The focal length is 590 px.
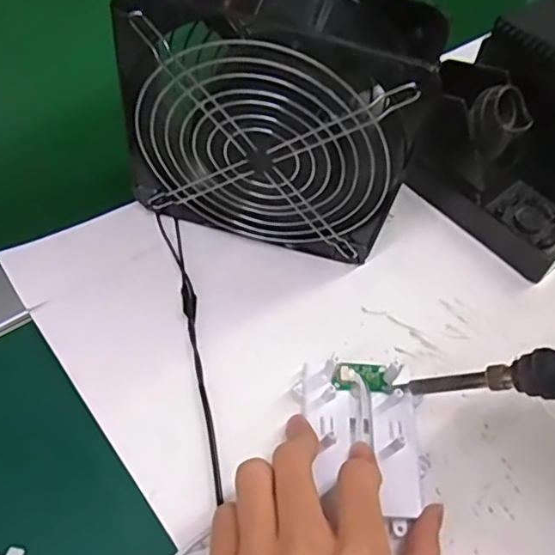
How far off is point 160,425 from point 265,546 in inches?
3.80

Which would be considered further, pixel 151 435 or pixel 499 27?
pixel 499 27

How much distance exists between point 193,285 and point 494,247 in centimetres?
19.8

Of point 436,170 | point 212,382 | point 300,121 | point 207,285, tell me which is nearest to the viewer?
point 300,121

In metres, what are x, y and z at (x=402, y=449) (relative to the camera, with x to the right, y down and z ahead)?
(0.064, 0.088, 0.299)

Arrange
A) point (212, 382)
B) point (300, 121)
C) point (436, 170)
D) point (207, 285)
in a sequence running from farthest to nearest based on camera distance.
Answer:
1. point (436, 170)
2. point (207, 285)
3. point (212, 382)
4. point (300, 121)

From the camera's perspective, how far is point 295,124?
0.291 metres

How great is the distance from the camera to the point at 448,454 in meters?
0.312

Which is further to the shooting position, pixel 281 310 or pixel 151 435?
pixel 281 310

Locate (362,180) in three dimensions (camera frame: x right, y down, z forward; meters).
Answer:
(0.044, -0.050, 0.309)

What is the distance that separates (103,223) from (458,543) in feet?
0.878

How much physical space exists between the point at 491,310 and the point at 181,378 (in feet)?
0.640

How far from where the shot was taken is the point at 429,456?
0.308 metres

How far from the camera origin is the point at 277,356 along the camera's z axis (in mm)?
337

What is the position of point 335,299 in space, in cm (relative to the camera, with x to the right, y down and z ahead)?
(3.6, 1.4, 36.2)

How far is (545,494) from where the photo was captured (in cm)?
30.5

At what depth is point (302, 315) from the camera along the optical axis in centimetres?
35.5

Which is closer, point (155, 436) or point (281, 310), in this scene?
point (155, 436)

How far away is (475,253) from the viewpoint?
0.390 metres

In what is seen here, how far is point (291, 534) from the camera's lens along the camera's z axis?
0.230 m

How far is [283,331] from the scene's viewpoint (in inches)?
13.65

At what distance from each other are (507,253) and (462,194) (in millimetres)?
48

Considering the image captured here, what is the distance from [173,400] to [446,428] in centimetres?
14.8
